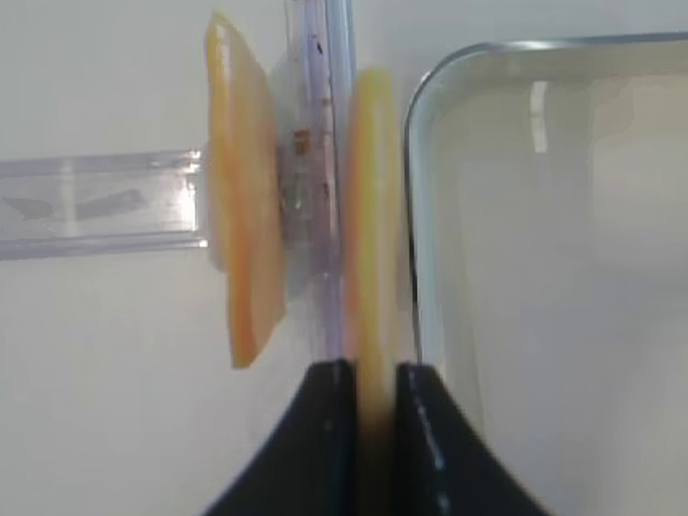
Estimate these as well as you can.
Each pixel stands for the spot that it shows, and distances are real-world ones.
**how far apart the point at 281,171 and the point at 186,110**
3.9 centimeters.

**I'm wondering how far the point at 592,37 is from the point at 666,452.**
15.0 centimeters.

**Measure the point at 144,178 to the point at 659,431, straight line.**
20.5 centimeters.

